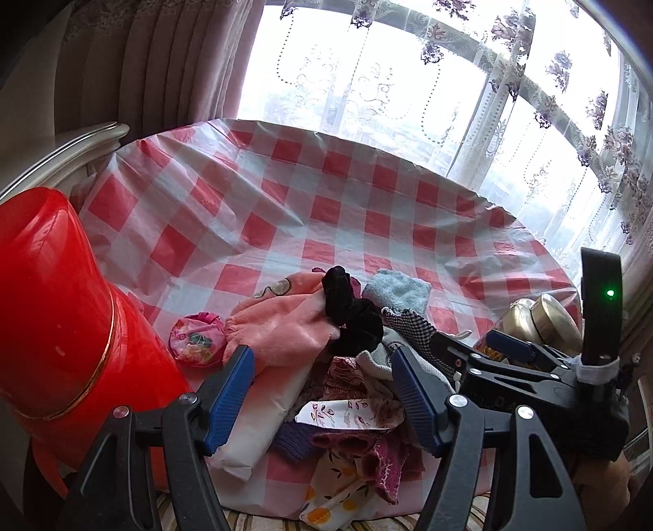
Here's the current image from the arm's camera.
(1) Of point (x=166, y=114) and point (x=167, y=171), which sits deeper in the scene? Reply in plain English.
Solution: Point (x=166, y=114) lies farther out.
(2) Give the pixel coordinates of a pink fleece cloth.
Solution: (x=282, y=323)
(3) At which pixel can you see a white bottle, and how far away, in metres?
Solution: I can't tell, because I don't see any white bottle.
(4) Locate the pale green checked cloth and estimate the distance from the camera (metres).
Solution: The camera can't see the pale green checked cloth from here.
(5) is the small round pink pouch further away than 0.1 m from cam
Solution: yes
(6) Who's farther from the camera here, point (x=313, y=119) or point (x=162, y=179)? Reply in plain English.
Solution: Farther: point (x=313, y=119)
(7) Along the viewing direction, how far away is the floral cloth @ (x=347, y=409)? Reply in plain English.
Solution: Estimated at 0.164 m.
